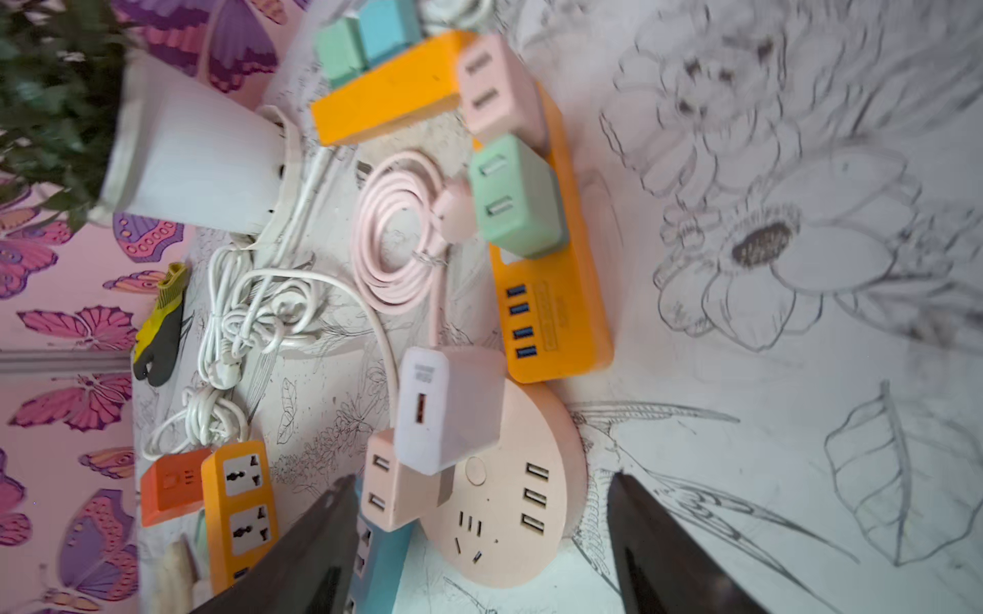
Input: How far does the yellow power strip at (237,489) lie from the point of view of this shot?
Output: Maybe 346 millimeters.
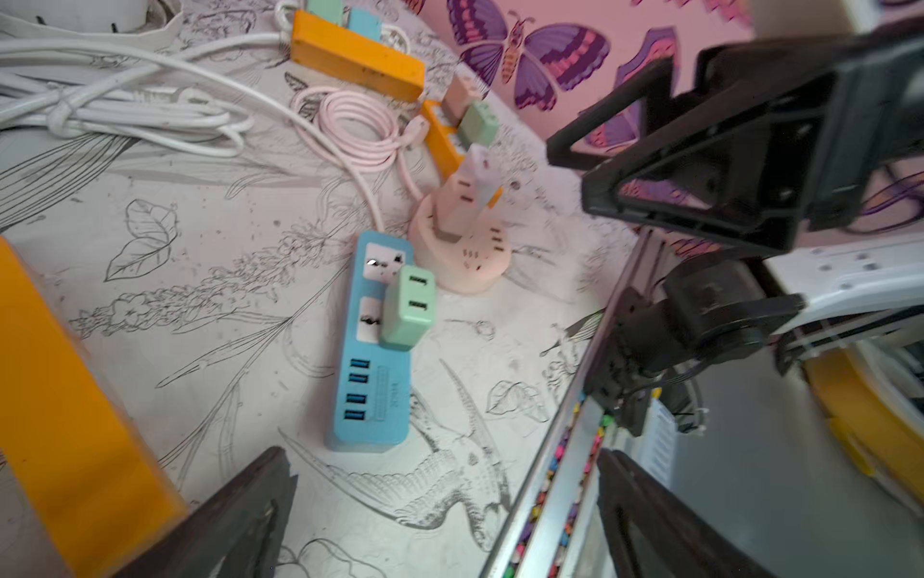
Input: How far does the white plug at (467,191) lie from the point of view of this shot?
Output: Maybe 284 millimeters.
